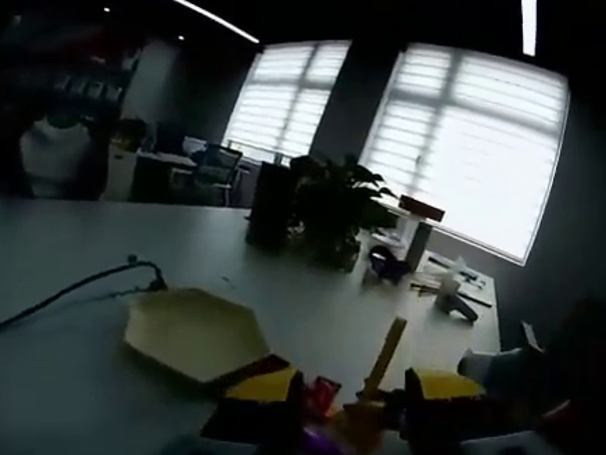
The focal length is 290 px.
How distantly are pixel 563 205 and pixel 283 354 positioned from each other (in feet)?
7.75

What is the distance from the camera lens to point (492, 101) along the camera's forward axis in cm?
195.4

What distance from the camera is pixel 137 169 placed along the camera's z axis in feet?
8.18

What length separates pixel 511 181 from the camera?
1.89 m

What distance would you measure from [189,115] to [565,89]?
5.24 metres

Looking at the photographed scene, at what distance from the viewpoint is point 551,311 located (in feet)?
5.26

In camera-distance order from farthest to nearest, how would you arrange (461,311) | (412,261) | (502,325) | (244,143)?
1. (244,143)
2. (502,325)
3. (412,261)
4. (461,311)

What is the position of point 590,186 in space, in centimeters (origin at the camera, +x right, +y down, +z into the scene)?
(219.5, -37.2, 142.7)

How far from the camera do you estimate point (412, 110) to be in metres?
2.40

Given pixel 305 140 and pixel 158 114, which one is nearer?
pixel 305 140

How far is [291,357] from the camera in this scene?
41.8 cm

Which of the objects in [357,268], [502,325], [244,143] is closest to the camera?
[357,268]

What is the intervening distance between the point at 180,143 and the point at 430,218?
267.1cm

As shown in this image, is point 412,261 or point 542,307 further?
point 542,307

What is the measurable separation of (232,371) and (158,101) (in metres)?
4.93

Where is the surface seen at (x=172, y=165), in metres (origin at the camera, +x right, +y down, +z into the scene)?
(-1.300, -0.604, 2.632)

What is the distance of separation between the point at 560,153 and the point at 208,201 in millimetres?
3135

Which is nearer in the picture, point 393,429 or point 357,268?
point 393,429

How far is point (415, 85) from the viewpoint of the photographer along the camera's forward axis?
238.4cm

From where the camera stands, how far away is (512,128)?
73.35 inches

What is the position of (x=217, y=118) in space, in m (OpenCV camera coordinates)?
(-1.370, -1.655, 4.150)

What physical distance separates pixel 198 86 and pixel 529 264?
533.3 centimetres

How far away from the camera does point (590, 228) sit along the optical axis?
1422 millimetres
